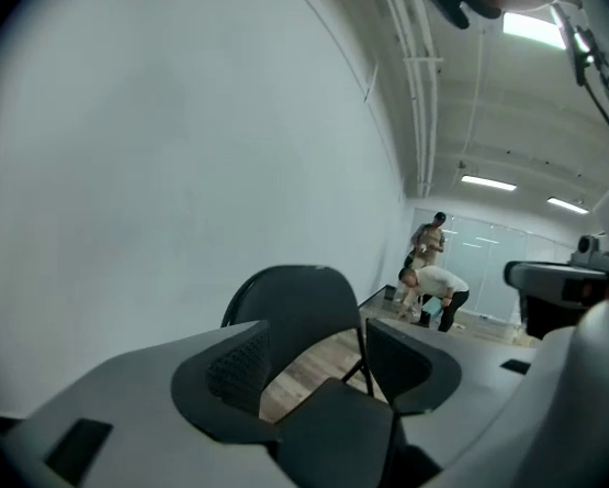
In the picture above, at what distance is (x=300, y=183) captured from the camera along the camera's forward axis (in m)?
0.75

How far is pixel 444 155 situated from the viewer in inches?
113.36

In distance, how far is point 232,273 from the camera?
584 millimetres

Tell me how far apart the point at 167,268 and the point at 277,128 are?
2.025 ft

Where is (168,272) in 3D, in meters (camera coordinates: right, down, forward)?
(-0.397, 0.082, 0.412)

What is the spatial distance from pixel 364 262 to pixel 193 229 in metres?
1.76

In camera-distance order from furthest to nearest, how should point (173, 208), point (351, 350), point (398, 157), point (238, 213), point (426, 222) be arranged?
point (426, 222) > point (398, 157) > point (351, 350) > point (238, 213) > point (173, 208)

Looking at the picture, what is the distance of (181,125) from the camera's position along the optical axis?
0.33 meters

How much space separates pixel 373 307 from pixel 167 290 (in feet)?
8.79

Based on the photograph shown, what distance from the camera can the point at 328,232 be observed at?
1.05m

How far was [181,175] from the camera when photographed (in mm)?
379

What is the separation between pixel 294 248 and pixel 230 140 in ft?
1.79

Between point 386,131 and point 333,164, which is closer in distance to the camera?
point 333,164

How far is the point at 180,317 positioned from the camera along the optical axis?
456 millimetres

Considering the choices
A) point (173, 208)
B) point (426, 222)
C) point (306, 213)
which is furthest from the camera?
point (426, 222)

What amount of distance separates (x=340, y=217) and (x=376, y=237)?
1.16 metres

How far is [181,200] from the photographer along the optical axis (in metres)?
0.40

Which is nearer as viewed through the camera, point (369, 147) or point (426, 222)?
point (369, 147)

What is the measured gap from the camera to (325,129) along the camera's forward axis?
788 millimetres

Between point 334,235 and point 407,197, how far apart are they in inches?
161.79

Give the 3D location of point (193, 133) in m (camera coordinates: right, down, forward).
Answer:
(-0.312, -0.301, 0.365)

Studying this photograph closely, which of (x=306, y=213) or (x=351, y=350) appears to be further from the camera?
(x=351, y=350)

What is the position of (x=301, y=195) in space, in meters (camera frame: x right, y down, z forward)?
(-0.017, -0.233, 0.771)
